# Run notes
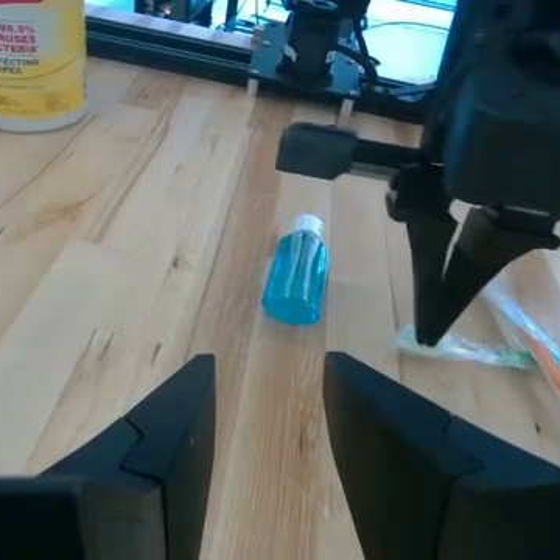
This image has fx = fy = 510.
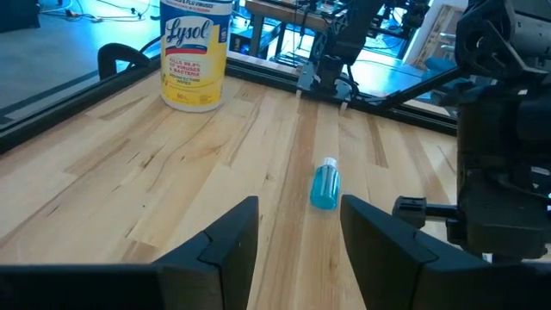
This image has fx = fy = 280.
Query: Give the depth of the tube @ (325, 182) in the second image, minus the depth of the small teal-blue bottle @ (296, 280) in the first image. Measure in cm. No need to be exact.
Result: 6 centimeters
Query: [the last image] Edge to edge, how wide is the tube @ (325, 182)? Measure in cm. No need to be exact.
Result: 4 centimeters
